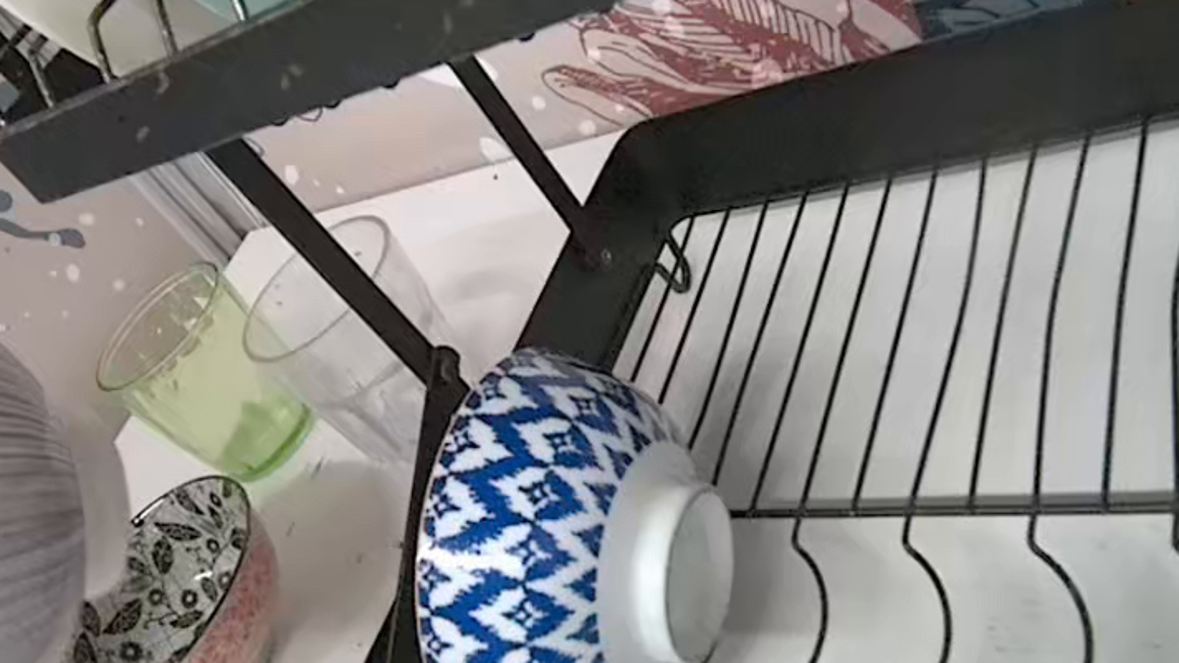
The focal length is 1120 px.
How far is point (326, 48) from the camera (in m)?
0.18
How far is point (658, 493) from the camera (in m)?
0.30
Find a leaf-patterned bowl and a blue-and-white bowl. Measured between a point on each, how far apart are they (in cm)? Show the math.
Leaf-patterned bowl: pixel (195, 551), depth ≈ 53.6 cm
Blue-and-white bowl: pixel (571, 551), depth ≈ 29.2 cm
Difference in the image plane ≈ 17.4 cm
Depth difference = 53.6 - 29.2 = 24.4 cm
Total distance = √(difference in the image plane² + depth difference²) = √(17.4² + 24.4²) = 30.0 cm
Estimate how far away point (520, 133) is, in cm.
40.1
